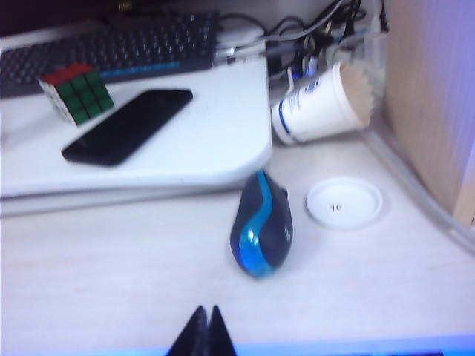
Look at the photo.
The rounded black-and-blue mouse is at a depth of 0.250 meters.
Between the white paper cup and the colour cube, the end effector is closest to the white paper cup.
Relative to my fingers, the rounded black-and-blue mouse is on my right.
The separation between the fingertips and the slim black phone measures 0.326 meters.
